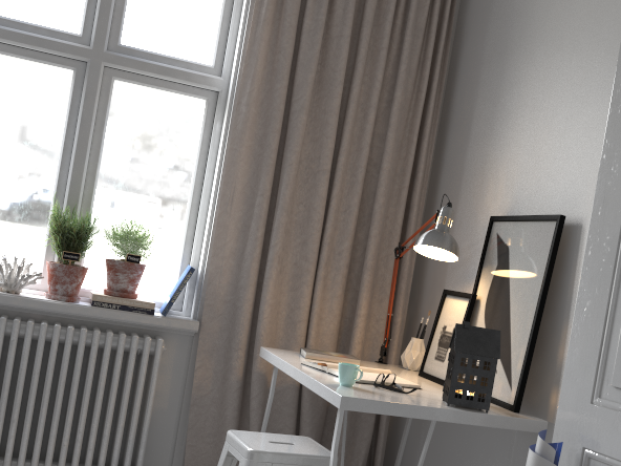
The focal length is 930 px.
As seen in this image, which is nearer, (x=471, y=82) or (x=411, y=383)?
(x=411, y=383)

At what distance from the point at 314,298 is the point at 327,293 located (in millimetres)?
67

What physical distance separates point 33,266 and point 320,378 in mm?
1474

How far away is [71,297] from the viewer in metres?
3.61

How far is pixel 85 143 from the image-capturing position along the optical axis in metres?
3.74

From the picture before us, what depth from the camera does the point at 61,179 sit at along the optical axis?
374 cm

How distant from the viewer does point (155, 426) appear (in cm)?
374

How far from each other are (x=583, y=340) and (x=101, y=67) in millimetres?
2263

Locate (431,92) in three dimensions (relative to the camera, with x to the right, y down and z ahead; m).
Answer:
(0.51, -0.58, 3.89)

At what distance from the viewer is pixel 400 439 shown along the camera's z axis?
383cm

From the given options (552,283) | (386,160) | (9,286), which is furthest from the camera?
(386,160)

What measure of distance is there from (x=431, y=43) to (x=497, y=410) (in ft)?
5.78

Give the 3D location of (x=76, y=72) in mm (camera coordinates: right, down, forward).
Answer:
(-908, -620, 3754)

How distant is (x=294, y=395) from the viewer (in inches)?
146

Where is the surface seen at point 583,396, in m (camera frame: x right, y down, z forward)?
(0.70, 0.42, 2.31)

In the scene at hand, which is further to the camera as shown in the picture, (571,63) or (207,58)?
(207,58)

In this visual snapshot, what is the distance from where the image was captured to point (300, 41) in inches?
148

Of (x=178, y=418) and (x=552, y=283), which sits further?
(x=178, y=418)

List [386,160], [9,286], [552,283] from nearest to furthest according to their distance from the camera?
[552,283] < [9,286] < [386,160]

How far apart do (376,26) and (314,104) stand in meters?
0.43

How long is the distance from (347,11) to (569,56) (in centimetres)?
108

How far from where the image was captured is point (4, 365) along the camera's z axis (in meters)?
3.60

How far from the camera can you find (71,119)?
12.3 feet
